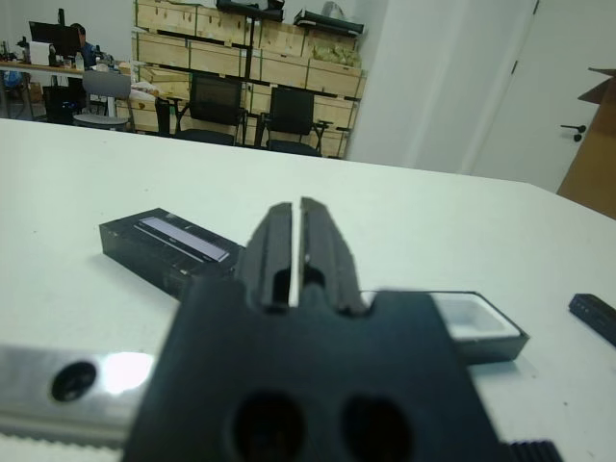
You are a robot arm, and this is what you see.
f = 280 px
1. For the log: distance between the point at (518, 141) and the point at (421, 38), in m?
1.34m.
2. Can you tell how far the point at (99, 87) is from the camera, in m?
2.23m.
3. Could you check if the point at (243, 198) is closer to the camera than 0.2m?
Nope.
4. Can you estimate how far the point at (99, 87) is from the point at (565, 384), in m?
2.96m.
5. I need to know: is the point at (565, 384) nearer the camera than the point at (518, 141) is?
Yep.
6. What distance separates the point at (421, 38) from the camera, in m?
2.71m.
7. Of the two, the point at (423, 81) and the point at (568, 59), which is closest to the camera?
The point at (568, 59).
